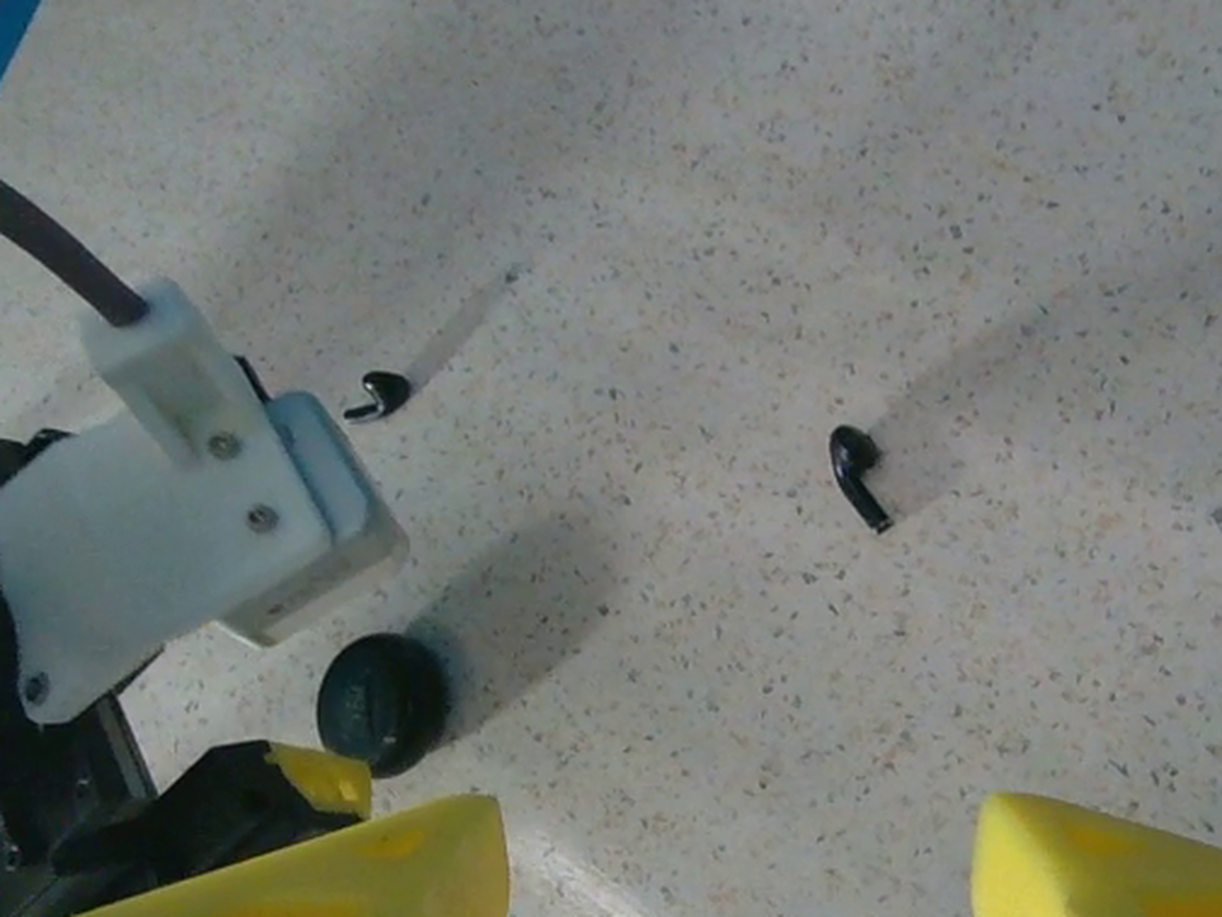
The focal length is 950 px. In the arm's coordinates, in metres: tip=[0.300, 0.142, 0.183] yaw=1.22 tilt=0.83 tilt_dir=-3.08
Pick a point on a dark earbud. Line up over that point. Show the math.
Dark earbud: at (857, 481)
Spot straight below the gripper: (1006, 788)
Error right in the picture: about -0.035 m
Error up in the picture: about 0.086 m
Picture right, in the arm's axes = (cos(yaw), sin(yaw)) = (cos(1.22), sin(1.22)) = (0.344, 0.939)
Picture up, in the arm's axes = (-sin(yaw), cos(yaw)) = (-0.939, 0.344)
Move = error right * picture right + error up * picture up = -0.035 * (0.344, 0.939) + 0.086 * (-0.939, 0.344) = (-0.093, -0.003) m
Goal = tip + move = (0.300, 0.142) + (-0.093, -0.003) = (0.207, 0.139) m
Distance to move = sqrt((-0.093)^2 + (-0.003)^2) = 0.093 m
Already lined up (within 0.02 m)? 0.093 >= 0.02, so no
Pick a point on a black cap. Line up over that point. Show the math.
Black cap: at (384, 702)
Spot straight below the gripper: (1006, 788)
Error right in the picture: about -0.197 m
Error up in the picture: about 0.028 m
Picture right, in the arm's axes = (cos(yaw), sin(yaw)) = (cos(1.22), sin(1.22)) = (0.344, 0.939)
Picture up, in the arm's axes = (-sin(yaw), cos(yaw)) = (-0.939, 0.344)
Move = error right * picture right + error up * picture up = -0.197 * (0.344, 0.939) + 0.028 * (-0.939, 0.344) = (-0.094, -0.175) m
Goal = tip + move = (0.300, 0.142) + (-0.094, -0.175) = (0.206, -0.033) m
Distance to move = sqrt((-0.094)^2 + (-0.175)^2) = 0.199 m
Already lined up (within 0.02 m)? 0.199 >= 0.02, so no
